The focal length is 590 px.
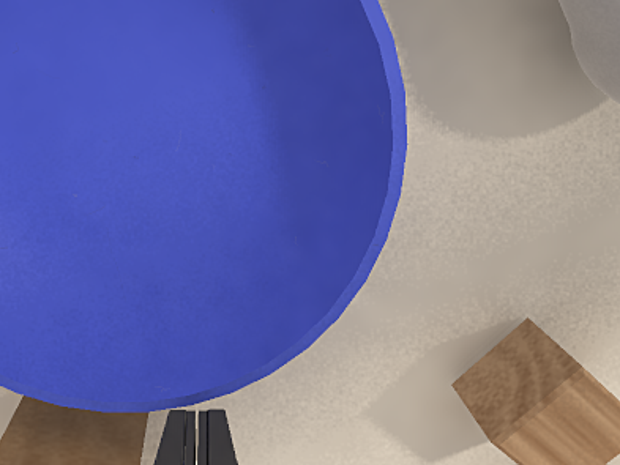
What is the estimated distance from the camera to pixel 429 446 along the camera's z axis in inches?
7.49

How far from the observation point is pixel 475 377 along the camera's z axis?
6.96 inches

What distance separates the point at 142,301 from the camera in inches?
5.94

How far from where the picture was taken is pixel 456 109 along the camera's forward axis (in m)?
0.16

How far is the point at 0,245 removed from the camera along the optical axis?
0.458 feet

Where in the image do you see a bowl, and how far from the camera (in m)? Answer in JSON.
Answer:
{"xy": [104, 131], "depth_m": 0.139}
